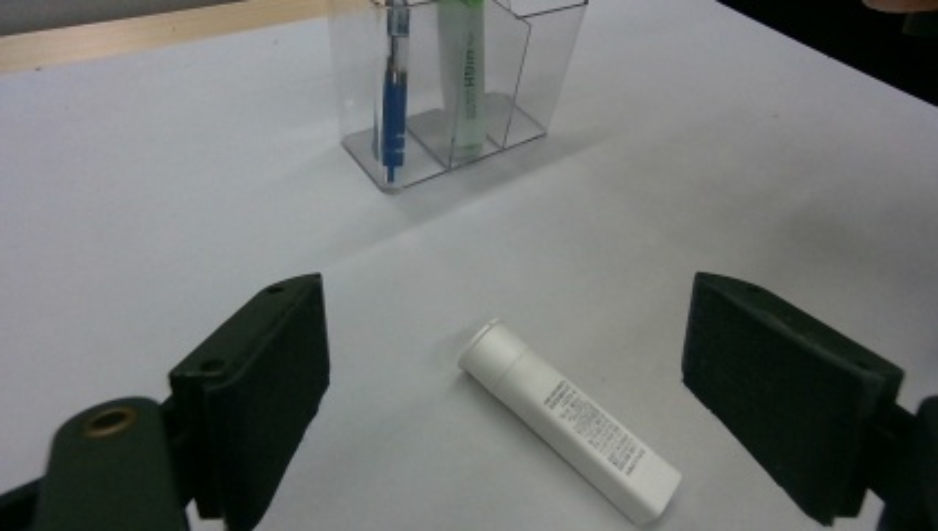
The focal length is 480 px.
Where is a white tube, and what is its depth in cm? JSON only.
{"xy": [569, 423], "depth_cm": 17.3}
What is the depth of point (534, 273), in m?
0.24
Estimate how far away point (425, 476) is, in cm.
17.6
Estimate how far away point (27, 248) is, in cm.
21.6
